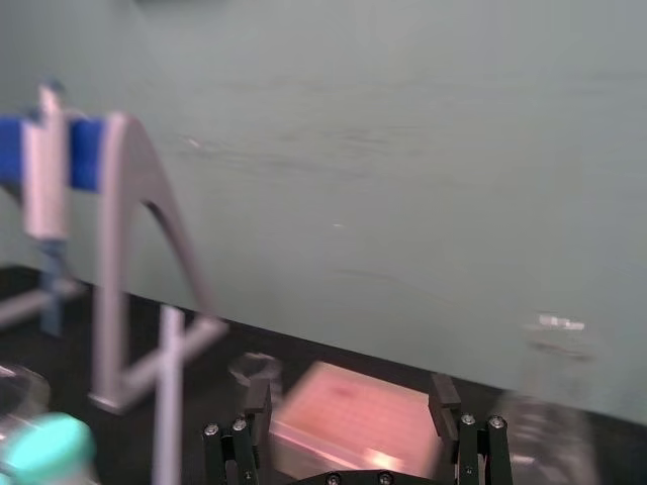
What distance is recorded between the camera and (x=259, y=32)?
0.656m

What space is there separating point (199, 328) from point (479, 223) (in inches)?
17.08

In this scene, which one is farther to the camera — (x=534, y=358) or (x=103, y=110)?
(x=103, y=110)

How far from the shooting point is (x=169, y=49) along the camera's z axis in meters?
0.741

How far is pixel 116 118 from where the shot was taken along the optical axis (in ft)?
1.141

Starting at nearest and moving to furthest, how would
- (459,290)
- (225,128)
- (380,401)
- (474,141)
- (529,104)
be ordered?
(380,401) → (529,104) → (474,141) → (459,290) → (225,128)

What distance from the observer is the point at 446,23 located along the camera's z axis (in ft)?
1.769

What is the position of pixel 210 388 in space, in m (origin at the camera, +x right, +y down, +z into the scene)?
(-0.124, 0.148, 0.420)

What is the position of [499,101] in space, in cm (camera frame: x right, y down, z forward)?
(23.7, -20.3, 54.4)

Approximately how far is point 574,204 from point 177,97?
71.4 cm

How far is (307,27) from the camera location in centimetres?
62.0

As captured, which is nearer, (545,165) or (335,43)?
(545,165)

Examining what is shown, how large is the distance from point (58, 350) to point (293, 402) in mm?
340

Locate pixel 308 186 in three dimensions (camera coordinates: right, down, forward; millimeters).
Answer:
(-34, -113, 717)

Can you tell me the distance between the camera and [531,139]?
544mm

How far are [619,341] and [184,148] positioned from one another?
2.727 feet

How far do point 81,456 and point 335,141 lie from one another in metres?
0.560

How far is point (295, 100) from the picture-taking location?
2.202 feet

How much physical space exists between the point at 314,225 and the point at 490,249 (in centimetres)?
30.7

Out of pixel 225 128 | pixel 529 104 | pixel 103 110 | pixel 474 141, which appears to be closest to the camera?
pixel 529 104

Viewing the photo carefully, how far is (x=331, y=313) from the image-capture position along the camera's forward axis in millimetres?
798

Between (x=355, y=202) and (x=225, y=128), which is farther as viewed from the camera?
(x=225, y=128)

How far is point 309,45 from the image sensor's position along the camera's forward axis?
2.063ft
